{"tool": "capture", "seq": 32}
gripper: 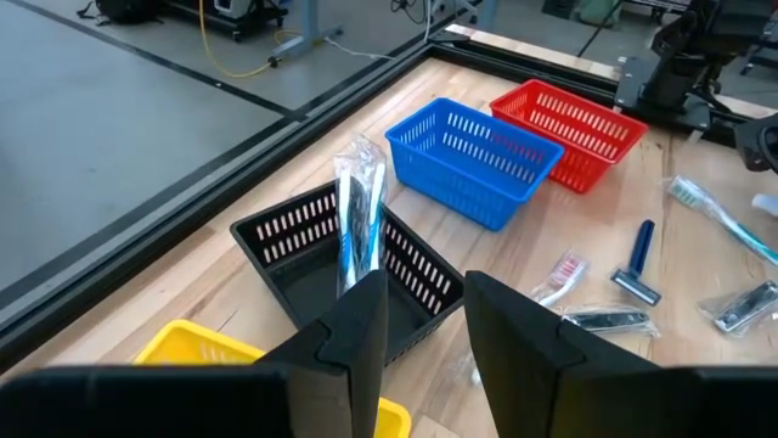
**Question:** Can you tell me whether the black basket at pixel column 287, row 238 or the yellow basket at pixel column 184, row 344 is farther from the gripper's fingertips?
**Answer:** the black basket

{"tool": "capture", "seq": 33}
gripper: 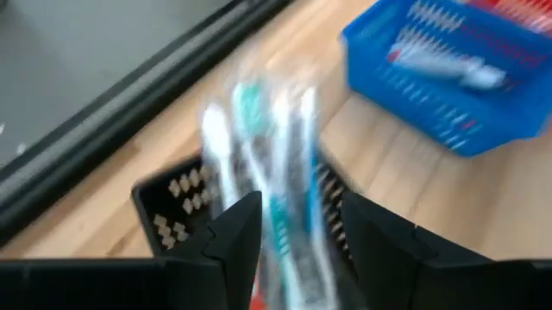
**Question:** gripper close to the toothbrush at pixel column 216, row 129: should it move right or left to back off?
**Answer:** right

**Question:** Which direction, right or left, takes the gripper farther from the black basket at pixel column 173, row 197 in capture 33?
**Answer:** right

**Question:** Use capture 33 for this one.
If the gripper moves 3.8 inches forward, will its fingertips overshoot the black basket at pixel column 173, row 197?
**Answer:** yes

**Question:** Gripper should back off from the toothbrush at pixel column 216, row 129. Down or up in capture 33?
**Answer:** down

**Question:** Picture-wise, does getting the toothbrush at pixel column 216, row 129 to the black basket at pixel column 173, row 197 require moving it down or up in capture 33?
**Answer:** down

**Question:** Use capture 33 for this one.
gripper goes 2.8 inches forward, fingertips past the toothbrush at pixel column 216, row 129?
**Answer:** yes

